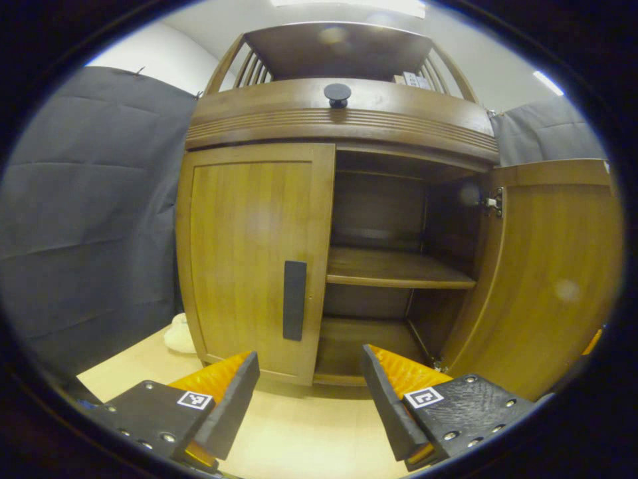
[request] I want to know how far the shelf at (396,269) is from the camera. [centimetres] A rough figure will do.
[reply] ~44 centimeters
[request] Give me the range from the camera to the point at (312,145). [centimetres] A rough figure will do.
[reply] ~33 centimeters
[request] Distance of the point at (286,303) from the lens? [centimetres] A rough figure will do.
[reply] ~36 centimeters
